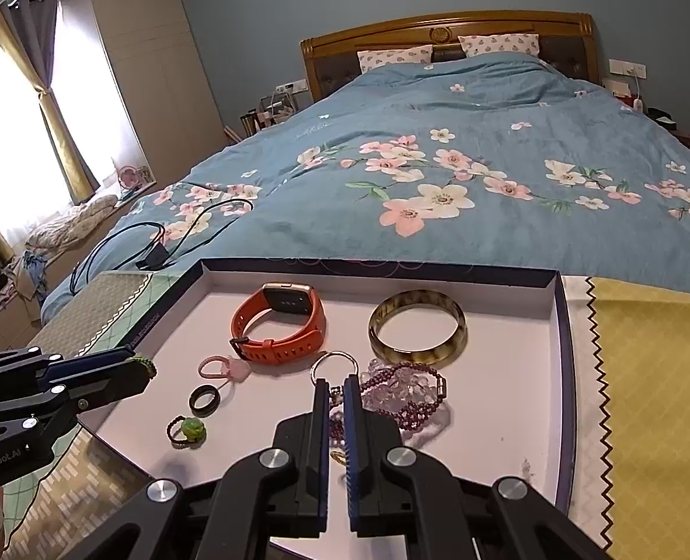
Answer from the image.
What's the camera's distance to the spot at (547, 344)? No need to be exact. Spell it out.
Eight inches

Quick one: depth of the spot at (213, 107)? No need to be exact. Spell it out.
One hundred two inches

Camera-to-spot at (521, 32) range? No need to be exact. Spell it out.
Fifty-six inches

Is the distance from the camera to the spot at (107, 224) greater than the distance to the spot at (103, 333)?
Yep

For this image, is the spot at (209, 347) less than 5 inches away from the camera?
Nope

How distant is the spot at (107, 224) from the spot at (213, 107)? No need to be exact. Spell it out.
Fifty-four inches

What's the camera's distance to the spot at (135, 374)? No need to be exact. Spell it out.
Six inches

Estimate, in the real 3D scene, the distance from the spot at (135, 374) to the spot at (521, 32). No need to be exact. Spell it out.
Eighty-six inches

